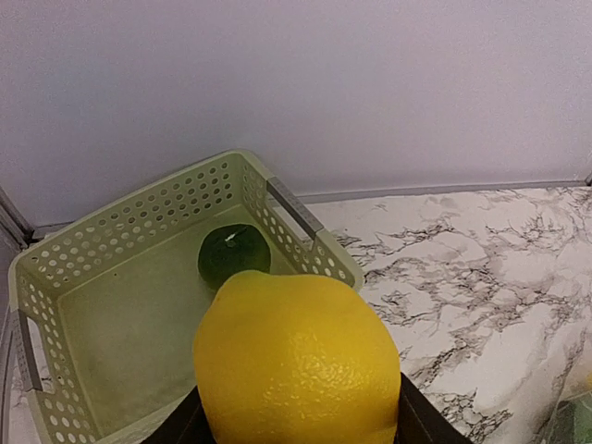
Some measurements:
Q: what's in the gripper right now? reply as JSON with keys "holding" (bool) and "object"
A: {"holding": true, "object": "yellow fruit-like item"}
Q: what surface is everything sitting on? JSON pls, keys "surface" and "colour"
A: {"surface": "marble-patterned tabletop", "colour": "white with grey-brown veins"}
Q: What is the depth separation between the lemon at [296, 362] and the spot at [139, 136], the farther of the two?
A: It's 248 millimetres deeper.
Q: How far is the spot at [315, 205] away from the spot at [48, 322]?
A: They're about 350 millimetres apart.
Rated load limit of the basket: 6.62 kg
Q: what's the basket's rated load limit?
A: 6.62 kg
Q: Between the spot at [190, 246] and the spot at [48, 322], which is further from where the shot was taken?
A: I think the spot at [190, 246].
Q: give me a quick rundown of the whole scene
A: A large yellow fruit-like object is held by dark gripper fingers at the bottom of the view. Behind it is a pale green perforated basket with a dark green round item inside. The basket sits on a white marble-patterned surface in front of a plain greyish wall, and part of something clear and green shows at the right edge.
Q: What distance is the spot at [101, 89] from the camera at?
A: Its depth is about 256 millimetres.
